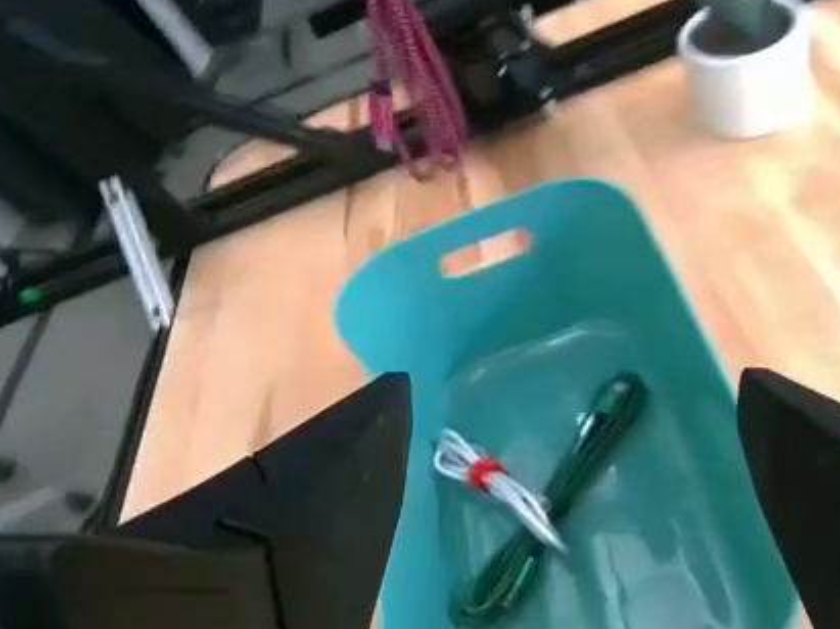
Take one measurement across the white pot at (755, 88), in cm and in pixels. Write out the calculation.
True size ~ 8.9 cm
Edges: (690, 80), (809, 57)
Size in pixels = sqrt((809 - 690)**2 + (80 - 57)**2) = 121 px
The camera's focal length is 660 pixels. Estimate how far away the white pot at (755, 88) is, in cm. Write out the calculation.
Depth = focal length * true size / size in pixels = 660 * 8.9 / 121 = 48.5 cm
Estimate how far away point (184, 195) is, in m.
0.713
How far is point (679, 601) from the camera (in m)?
0.335
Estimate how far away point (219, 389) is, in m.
0.557
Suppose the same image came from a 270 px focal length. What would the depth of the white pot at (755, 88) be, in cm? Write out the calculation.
Depth = focal length * true size / size in pixels = 270 * 8.9 / 121 = 19.9 cm
